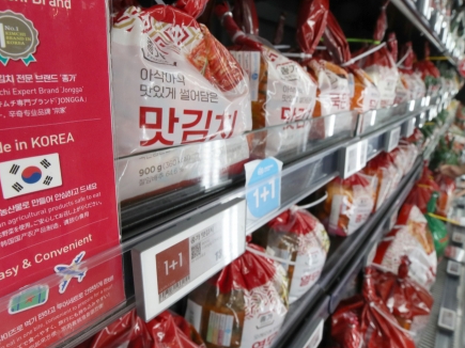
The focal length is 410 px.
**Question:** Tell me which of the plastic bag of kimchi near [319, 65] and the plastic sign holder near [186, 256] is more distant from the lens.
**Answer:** the plastic bag of kimchi

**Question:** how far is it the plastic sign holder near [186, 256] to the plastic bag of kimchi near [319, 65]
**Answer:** 37.2 cm

